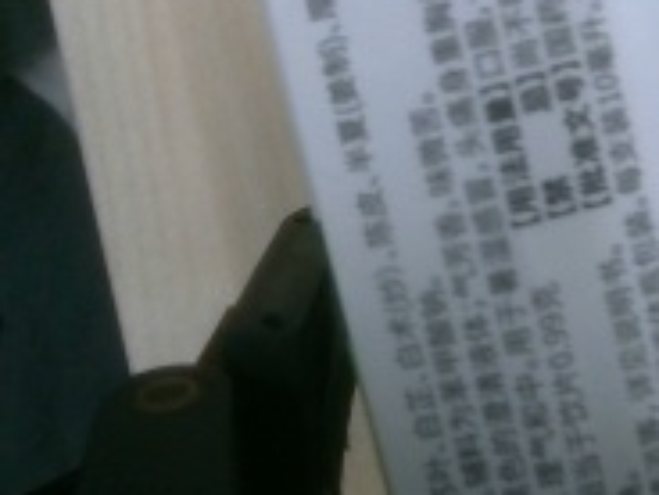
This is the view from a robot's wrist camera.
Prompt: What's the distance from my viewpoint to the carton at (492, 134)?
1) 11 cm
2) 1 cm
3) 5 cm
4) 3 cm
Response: 3

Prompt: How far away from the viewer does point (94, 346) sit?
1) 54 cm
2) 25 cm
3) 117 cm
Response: 2

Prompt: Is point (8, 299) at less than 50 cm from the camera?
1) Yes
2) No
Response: 1

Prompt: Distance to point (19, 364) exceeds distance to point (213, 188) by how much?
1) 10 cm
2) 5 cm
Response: 1

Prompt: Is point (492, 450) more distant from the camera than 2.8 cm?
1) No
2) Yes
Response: 2

